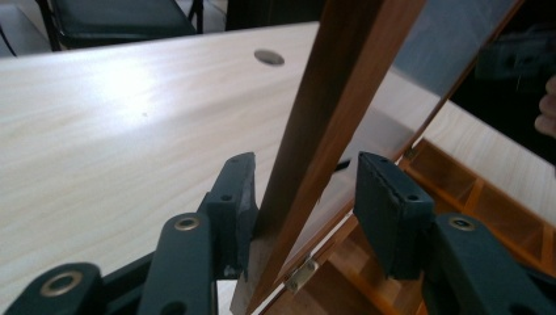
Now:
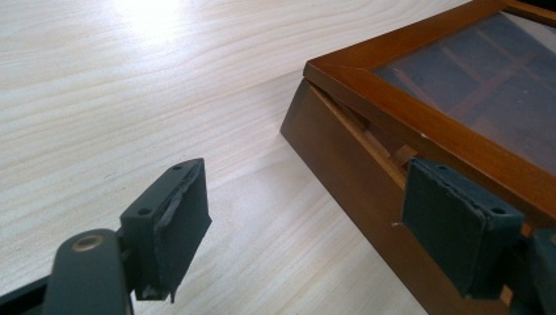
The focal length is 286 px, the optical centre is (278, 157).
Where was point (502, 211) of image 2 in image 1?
on the gripper
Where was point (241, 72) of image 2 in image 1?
hidden
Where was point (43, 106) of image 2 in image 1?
out of view
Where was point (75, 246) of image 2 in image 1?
on the gripper
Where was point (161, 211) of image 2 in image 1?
on the gripper
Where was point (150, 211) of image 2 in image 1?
on the gripper
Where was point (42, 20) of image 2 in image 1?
out of view
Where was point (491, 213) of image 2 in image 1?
on the gripper
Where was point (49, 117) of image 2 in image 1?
out of view
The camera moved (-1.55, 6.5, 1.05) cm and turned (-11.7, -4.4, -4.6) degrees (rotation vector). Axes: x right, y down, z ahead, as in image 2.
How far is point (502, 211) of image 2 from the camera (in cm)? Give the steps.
In image 1: it moves with the camera, so can't triangulate
Depth by eye ≈ 6.2 cm
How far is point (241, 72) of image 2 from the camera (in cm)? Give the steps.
In image 1: hidden, so can't triangulate
Depth by eye ≈ 22.2 cm
